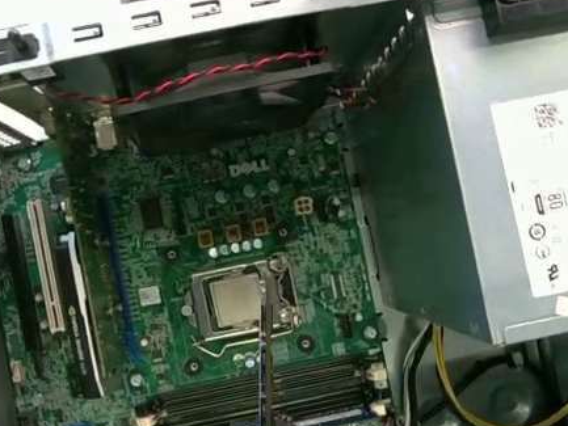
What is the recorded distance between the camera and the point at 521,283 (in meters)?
0.21

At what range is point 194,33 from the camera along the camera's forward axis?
19.2 centimetres

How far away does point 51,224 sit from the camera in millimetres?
322

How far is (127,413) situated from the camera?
12.81 inches

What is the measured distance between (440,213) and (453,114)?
4.5 centimetres

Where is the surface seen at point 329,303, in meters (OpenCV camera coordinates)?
(0.030, 0.060, 0.346)

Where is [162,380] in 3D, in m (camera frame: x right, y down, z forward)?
(-0.080, 0.110, 0.330)

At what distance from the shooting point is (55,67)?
0.638 ft

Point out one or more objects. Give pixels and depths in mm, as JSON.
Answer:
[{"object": "grey power supply", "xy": [550, 180], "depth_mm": 216}, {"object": "green motherboard", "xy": [209, 220], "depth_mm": 341}]

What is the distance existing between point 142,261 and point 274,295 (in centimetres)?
9.0

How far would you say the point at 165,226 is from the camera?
0.34m

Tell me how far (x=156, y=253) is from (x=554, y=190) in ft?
0.74

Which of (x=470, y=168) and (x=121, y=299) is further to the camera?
(x=121, y=299)

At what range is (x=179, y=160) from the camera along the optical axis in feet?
1.12

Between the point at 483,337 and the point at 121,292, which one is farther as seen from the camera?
the point at 121,292

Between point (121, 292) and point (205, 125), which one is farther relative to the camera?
point (121, 292)

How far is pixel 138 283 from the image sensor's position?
1.094 feet
